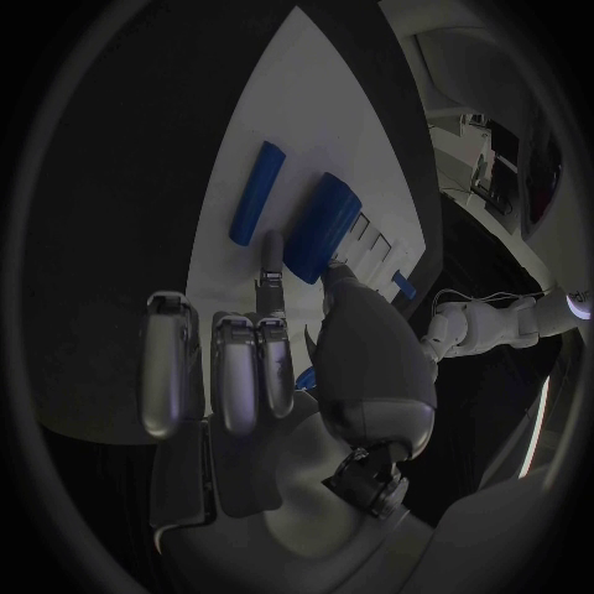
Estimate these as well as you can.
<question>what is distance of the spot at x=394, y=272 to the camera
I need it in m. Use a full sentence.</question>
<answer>Measured from the camera, the spot at x=394, y=272 is 0.251 meters away.</answer>
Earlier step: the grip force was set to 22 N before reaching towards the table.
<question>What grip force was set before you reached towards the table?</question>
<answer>The grip force was set to 22 N.</answer>
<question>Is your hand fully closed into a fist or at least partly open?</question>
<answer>My hand is at least partly open, with the fingers extended.</answer>
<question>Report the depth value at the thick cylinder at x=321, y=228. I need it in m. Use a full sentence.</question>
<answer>The thick cylinder at x=321, y=228 has a depth from the camera of 0.107 meters.</answer>
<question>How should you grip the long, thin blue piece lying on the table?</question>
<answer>Pinch gently across its narrow width</answer>
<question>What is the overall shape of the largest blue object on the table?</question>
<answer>Roughly cylindrical</answer>
